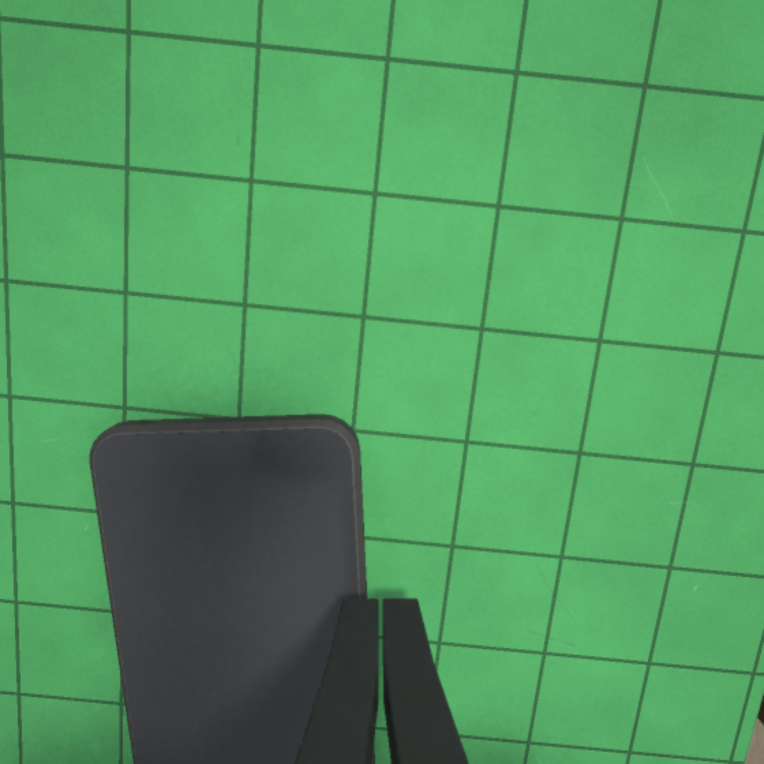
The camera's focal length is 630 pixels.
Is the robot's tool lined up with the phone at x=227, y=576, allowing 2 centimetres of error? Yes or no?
No
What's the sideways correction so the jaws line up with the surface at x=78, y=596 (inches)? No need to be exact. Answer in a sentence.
The horizontal offset in the image from the tool tip to the surface at x=78, y=596 is 3 inches to the left.
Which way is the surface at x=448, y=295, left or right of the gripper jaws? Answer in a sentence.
Relative to my fingers, the surface at x=448, y=295 is on my right.
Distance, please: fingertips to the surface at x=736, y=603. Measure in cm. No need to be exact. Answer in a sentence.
Right now, the surface at x=736, y=603 is 10 centimetres from the gripper tips.
